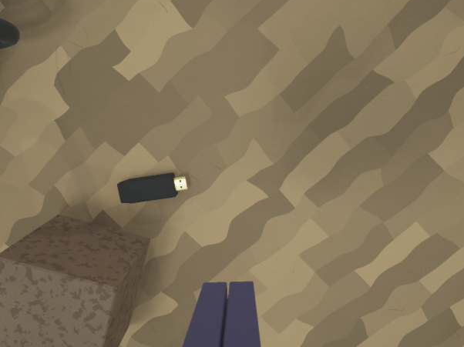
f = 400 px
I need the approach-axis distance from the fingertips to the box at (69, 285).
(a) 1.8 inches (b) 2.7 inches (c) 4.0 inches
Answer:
a
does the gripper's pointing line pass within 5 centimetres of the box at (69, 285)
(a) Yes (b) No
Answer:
b
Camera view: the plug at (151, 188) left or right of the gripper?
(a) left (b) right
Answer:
a
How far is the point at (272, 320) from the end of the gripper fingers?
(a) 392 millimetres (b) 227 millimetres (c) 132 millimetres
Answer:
c
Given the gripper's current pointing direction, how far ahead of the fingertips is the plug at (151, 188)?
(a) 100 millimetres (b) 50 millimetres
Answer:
a
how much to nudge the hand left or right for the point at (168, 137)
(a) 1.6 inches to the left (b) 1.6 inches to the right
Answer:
a
